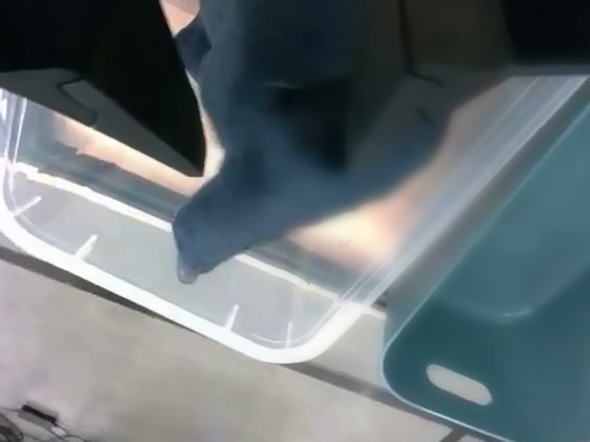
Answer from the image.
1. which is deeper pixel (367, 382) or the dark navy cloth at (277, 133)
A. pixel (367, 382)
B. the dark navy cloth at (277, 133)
A
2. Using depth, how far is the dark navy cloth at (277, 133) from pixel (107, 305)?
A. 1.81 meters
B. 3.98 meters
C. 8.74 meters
A
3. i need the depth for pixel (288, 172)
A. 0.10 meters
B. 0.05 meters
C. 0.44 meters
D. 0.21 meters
A
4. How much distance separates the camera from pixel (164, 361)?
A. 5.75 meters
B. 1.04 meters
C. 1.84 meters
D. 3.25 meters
C
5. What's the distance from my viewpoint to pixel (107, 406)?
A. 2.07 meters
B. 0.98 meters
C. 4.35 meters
A
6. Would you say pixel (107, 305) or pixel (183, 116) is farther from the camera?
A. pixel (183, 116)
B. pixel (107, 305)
B
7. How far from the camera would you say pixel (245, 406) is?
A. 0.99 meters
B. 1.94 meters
B
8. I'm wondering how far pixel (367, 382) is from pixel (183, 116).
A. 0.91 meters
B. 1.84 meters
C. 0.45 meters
B
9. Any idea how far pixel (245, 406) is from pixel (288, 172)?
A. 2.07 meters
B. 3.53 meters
A
